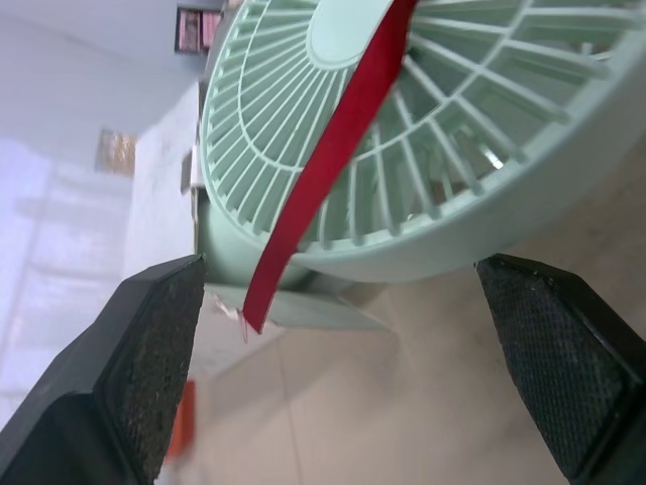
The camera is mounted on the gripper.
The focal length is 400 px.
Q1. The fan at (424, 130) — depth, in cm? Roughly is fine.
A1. 7 cm

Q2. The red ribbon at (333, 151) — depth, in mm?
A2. 86 mm

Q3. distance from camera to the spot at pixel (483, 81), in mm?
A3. 68 mm

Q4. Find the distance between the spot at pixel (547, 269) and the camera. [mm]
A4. 80 mm

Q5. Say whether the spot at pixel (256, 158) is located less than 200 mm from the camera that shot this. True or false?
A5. true

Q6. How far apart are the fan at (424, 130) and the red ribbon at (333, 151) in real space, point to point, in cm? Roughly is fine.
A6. 2 cm

